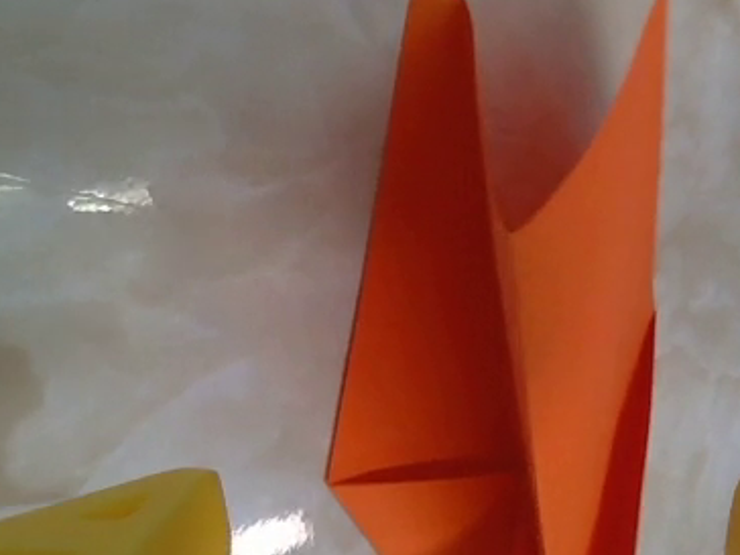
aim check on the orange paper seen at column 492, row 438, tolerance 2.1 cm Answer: No
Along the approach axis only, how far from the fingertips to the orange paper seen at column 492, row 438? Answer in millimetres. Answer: 69
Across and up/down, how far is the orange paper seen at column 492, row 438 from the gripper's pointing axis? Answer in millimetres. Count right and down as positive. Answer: 3, 49
